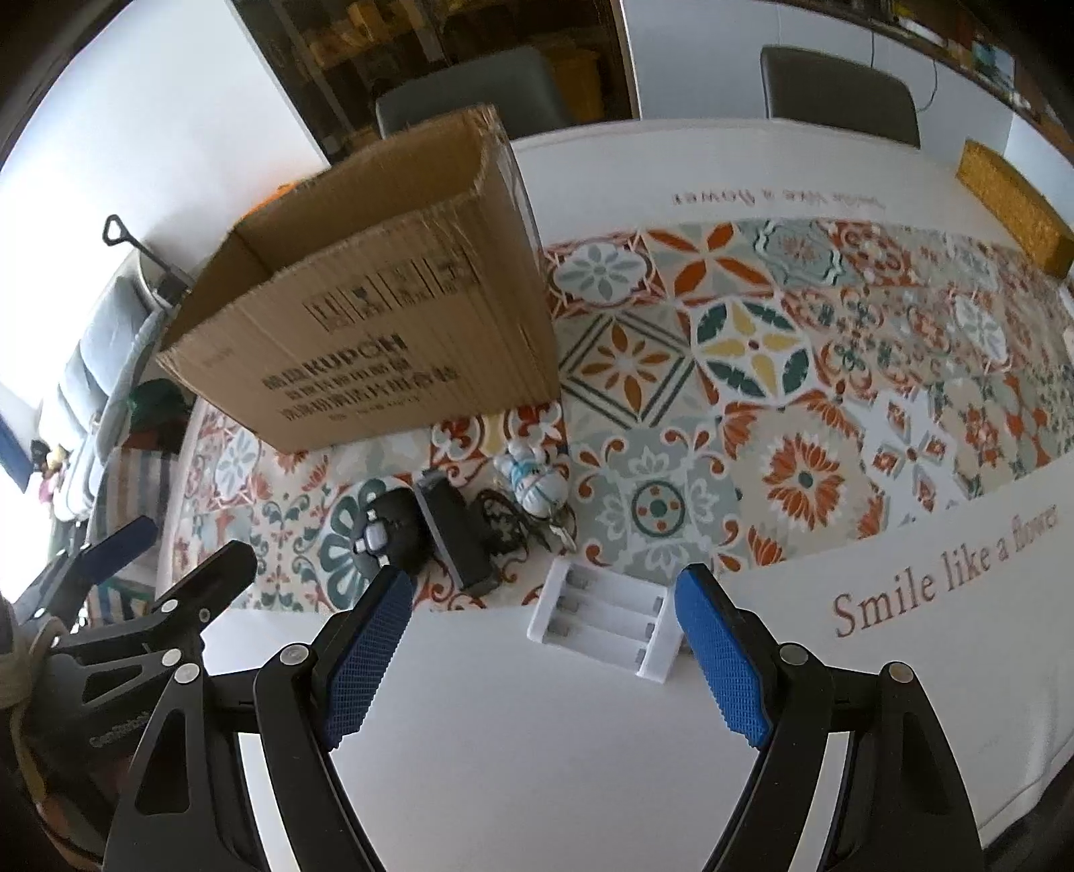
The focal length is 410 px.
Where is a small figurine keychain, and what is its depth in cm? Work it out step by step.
Position in the image: (538, 488)
Edge pixels: (521, 509), (564, 480)
Span in the image = √((564 − 521)² + (509 − 480)²) = 52 px
Physical span ≈ 2.7 cm
Depth = focal length × physical span ÷ span in the image = 410 × 2.7 ÷ 52 = 21.3 cm
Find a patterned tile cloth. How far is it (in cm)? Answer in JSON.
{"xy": [773, 392], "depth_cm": 23.3}
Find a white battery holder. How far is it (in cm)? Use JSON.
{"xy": [598, 613], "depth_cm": 19.9}
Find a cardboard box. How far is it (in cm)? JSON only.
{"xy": [374, 301], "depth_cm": 16.5}
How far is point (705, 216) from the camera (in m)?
0.315
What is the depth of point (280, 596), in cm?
25.4
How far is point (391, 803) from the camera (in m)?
0.178
